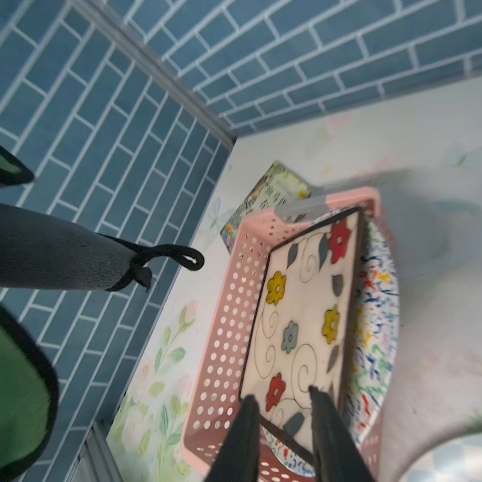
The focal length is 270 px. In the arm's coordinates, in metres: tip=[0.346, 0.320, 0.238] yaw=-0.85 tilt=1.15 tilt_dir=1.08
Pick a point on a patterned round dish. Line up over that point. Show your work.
Patterned round dish: at (368, 378)
Spot straight below the gripper: (431, 423)
Gap right in the image ~ -0.019 m
Gap up in the image ~ 0.026 m
Image right, in the arm's axes = (cos(yaw), sin(yaw)) = (cos(-0.85), sin(-0.85)) = (0.660, -0.751)
Image up, in the arm's axes = (-sin(yaw), cos(yaw)) = (0.751, 0.660)
Move = gap right * image right + gap up * image up = -0.019 * (0.660, -0.751) + 0.026 * (0.751, 0.660) = (0.007, 0.031) m
New position = tip + move = (0.346, 0.320) + (0.007, 0.031) = (0.353, 0.351) m
Distance to move = sqrt(0.007**2 + 0.031**2) = 0.032 m
Lined up before the move (within 0.02 m)? 0.032 >= 0.02, so no
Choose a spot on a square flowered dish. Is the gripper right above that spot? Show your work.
Square flowered dish: at (301, 342)
Spot straight below the gripper: (431, 423)
Gap right in the image ~ -0.099 m
Gap up in the image ~ 0.069 m
Image right, in the arm's axes = (cos(yaw), sin(yaw)) = (cos(-0.85), sin(-0.85)) = (0.660, -0.751)
Image up, in the arm's axes = (-sin(yaw), cos(yaw)) = (0.751, 0.660)
Move = gap right * image right + gap up * image up = -0.099 * (0.660, -0.751) + 0.069 * (0.751, 0.660) = (-0.014, 0.120) m
New position = tip + move = (0.346, 0.320) + (-0.014, 0.120) = (0.332, 0.440) m
Distance to move = sqrt((-0.014)**2 + 0.120**2) = 0.121 m
Lined up (within 0.02 m)? 0.121 >= 0.02, so no
